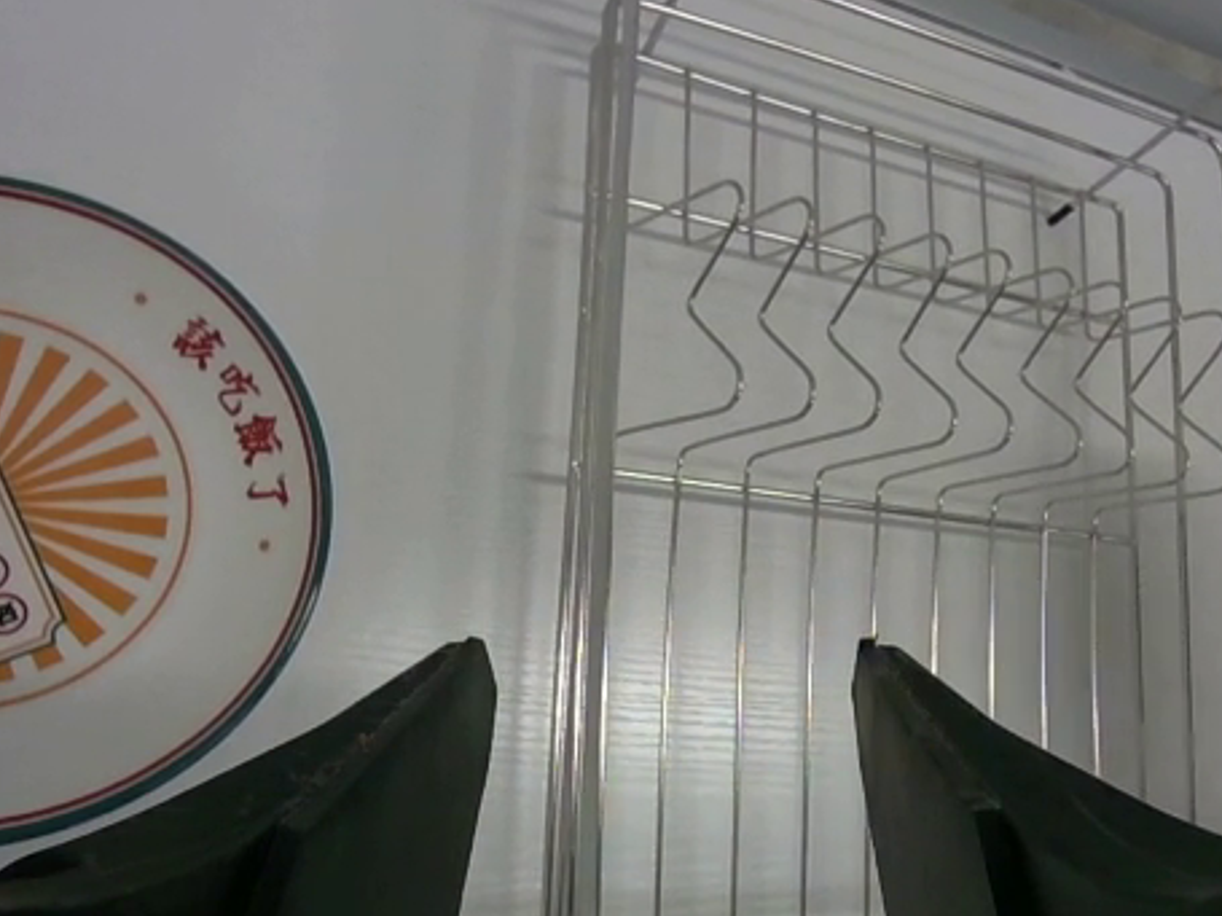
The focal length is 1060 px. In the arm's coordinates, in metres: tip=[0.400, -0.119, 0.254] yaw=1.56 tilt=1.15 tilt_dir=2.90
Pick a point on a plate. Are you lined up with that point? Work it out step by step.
Plate: at (92, 509)
Going straight down, the gripper lands at: (385, 731)
Gap right in the picture ≈ -0.094 m
Gap up in the picture ≈ 0.067 m
Picture right, in the arm's axes = (cos(yaw), sin(yaw)) = (cos(1.56), sin(1.56)) = (0.011, 1.000)
Picture up, in the arm's axes = (-sin(yaw), cos(yaw)) = (-1.000, 0.011)
Move = gap right × picture right + gap up × picture up = -0.094 × (0.011, 1.000) + 0.067 × (-1.000, 0.011) = (-0.068, -0.093) m
New position = tip + move = (0.400, -0.119) + (-0.068, -0.093) = (0.332, -0.212) m
Distance to move = √((-0.068)² + (-0.093)²) = 0.115 m
Lined up (within 0.02 m)? 0.115 ≥ 0.02, so no
